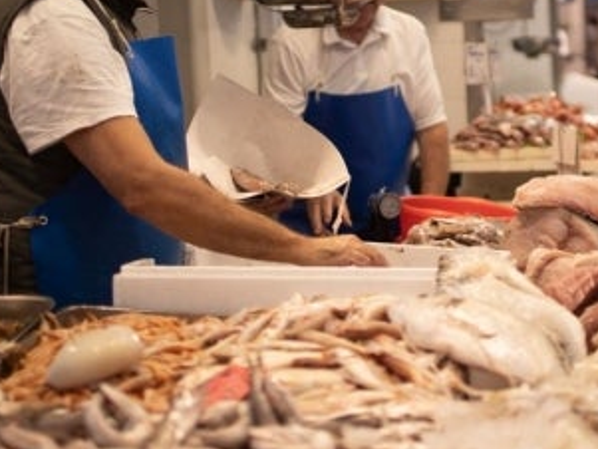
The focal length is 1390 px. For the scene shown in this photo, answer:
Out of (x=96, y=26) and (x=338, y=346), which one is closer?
(x=338, y=346)

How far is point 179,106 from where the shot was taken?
13.0 ft

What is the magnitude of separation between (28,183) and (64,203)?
100mm

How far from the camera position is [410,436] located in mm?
2083

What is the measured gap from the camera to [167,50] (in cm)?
392

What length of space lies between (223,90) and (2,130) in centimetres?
106

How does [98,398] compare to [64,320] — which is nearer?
[98,398]

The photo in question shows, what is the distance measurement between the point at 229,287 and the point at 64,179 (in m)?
0.72

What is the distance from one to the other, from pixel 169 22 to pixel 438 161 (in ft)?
4.37

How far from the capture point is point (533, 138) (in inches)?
302

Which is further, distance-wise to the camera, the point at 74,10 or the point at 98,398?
the point at 74,10

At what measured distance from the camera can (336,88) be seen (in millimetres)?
5937

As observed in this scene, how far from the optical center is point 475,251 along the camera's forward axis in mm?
3149

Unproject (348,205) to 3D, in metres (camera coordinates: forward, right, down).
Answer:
(5.89, 0.21, -0.08)

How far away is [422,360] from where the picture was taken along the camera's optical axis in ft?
7.94

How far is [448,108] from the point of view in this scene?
946cm

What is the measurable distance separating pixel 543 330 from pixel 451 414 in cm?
49

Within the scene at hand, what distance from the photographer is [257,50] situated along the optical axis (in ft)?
21.3

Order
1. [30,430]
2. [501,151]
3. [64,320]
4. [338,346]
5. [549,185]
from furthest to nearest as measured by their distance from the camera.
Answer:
[501,151], [549,185], [64,320], [338,346], [30,430]

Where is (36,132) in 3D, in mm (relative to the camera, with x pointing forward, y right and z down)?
(3321, -613, -218)

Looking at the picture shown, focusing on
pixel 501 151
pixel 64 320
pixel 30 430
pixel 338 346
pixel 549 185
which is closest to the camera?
pixel 30 430

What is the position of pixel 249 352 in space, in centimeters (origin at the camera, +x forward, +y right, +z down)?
(248, -9, 23)

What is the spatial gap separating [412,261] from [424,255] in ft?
0.12
